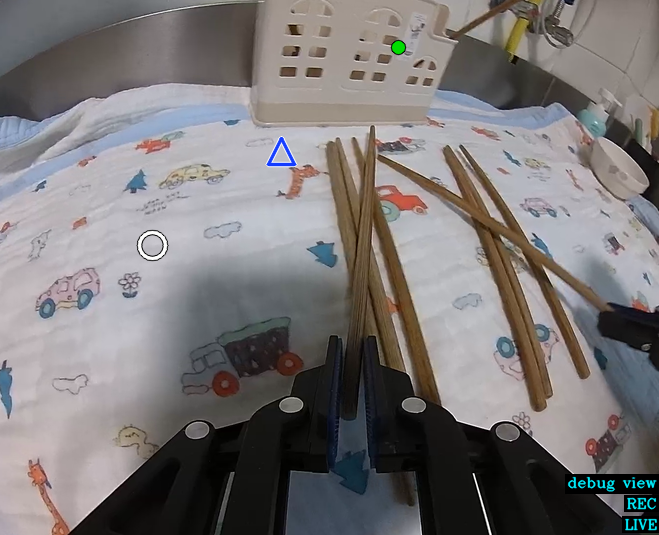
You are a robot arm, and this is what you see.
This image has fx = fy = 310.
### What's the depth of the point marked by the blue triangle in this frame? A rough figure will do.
22 centimeters.

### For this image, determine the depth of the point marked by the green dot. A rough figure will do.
22 centimeters.

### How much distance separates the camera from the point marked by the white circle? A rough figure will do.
15 centimeters.

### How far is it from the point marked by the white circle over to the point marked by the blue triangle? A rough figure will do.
12 centimeters.

